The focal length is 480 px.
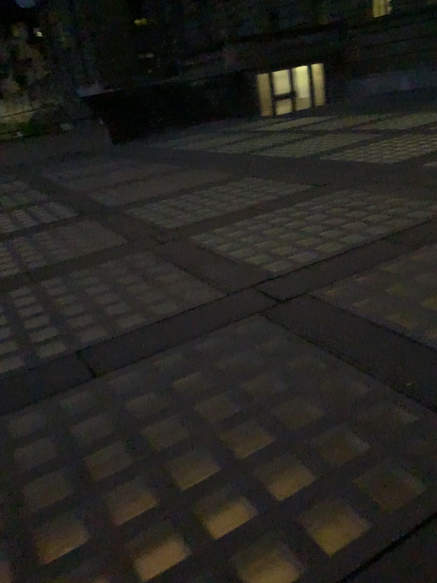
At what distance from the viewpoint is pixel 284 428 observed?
6.98 feet

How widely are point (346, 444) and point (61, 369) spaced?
5.57 feet

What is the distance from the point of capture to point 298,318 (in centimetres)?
304

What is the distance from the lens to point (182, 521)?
174 cm

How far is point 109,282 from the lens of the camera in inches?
161

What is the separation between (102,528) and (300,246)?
9.86ft

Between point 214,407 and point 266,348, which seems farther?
point 266,348

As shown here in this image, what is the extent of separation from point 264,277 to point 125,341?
1.20 m

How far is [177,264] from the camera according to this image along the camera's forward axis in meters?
4.27

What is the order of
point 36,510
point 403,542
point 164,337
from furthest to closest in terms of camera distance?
point 164,337
point 36,510
point 403,542

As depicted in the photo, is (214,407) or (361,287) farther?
(361,287)

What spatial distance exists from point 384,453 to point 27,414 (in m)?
1.73

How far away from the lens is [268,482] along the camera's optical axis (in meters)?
1.84

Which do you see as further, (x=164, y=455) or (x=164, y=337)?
(x=164, y=337)

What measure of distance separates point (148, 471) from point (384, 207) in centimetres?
380

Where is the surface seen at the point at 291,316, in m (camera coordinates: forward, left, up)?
(3.08, -0.47, -0.20)

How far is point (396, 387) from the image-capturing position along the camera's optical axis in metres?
2.25

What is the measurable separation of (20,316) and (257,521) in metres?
2.62

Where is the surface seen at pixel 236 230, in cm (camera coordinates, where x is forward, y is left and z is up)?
(492, -20, 56)

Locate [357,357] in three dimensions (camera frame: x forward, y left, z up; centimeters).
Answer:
(253, -73, -38)

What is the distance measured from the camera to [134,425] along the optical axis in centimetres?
227

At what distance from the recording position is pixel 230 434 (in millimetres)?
2129

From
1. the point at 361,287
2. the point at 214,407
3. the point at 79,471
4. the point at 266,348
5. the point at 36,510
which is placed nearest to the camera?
the point at 36,510
